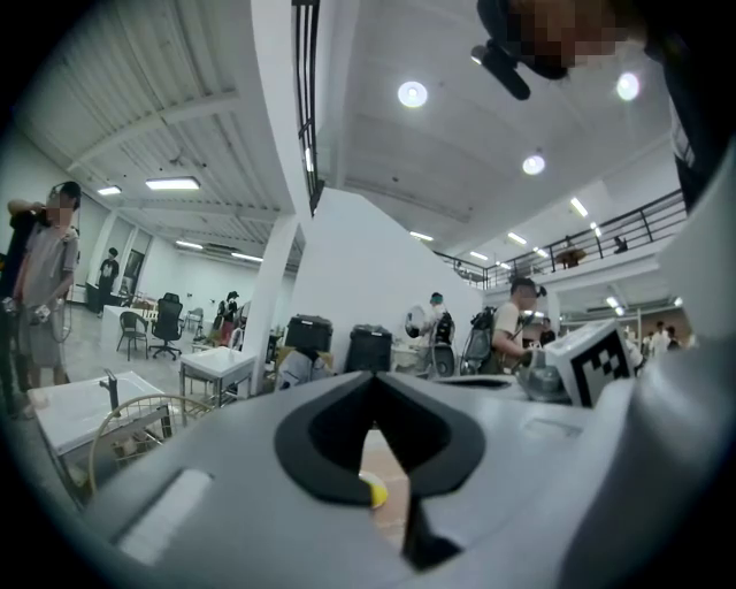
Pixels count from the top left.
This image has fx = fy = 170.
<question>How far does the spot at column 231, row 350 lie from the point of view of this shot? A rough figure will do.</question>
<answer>51 in.</answer>
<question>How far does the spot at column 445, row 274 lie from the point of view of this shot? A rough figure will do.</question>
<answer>140 in.</answer>
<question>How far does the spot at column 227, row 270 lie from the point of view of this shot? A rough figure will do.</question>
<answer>170 in.</answer>
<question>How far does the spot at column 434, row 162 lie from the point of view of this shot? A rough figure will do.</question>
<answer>176 in.</answer>
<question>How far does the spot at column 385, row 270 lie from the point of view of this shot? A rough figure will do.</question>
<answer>127 in.</answer>
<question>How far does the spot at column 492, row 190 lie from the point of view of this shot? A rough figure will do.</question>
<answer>187 in.</answer>
